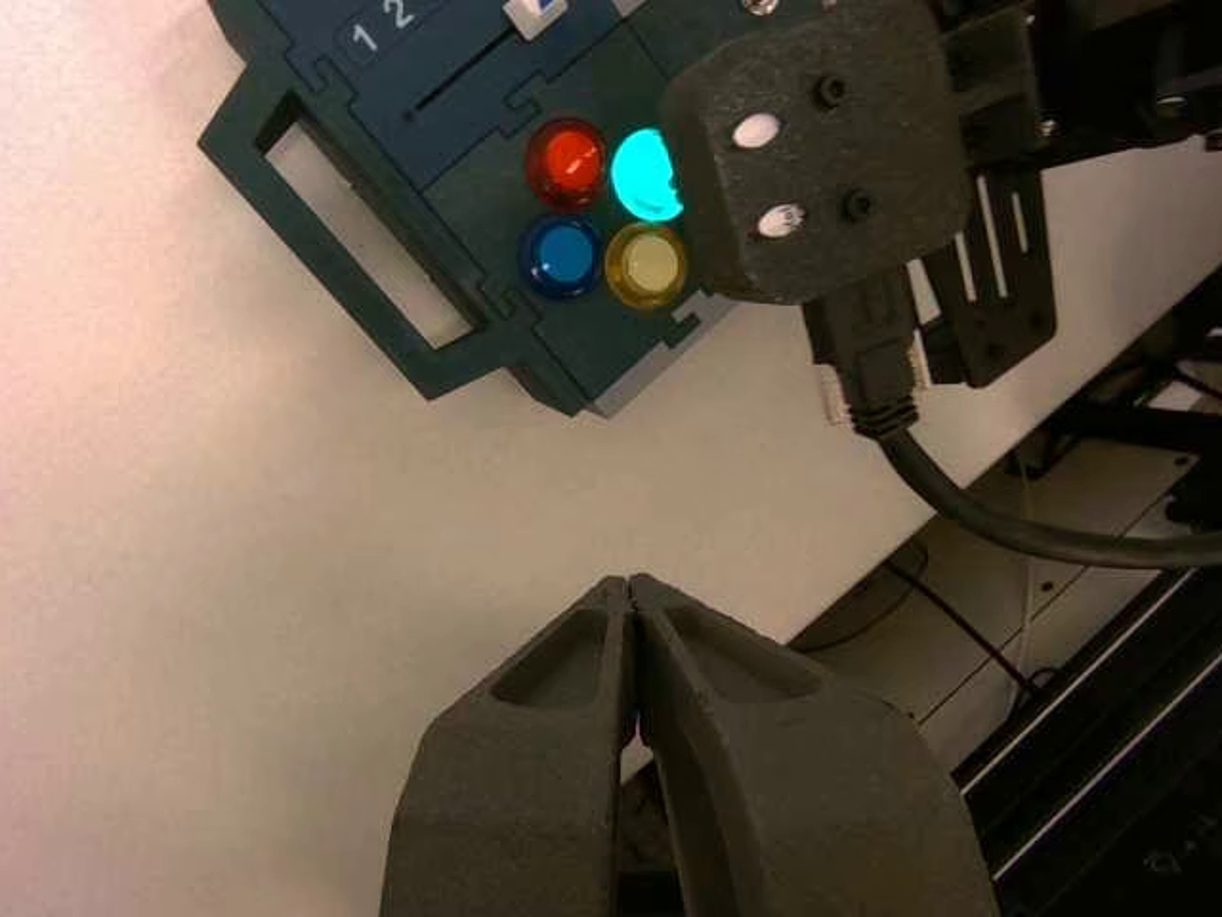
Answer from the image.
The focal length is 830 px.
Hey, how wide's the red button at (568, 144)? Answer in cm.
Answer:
around 2.8 cm
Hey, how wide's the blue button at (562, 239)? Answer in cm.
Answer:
around 2.8 cm
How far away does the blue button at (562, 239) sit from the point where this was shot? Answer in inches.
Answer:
around 11.8 in
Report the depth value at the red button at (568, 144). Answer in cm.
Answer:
around 29.5 cm
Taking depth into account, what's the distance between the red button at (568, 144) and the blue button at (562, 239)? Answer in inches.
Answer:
around 1.3 in
